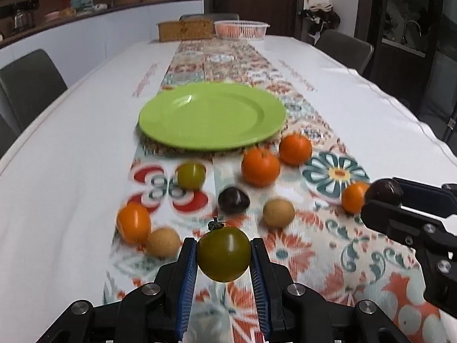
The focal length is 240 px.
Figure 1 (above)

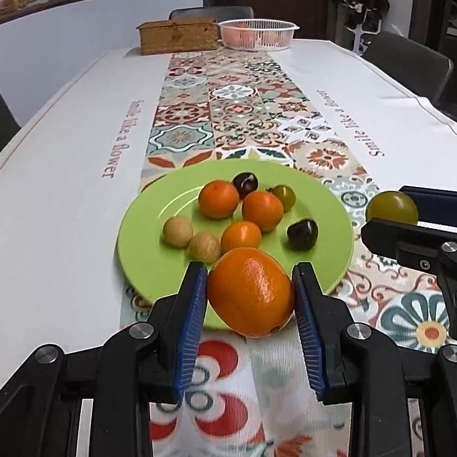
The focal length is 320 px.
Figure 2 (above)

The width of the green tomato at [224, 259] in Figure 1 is 2.7 centimeters.
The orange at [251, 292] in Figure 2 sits 10.3 centimeters from the camera.
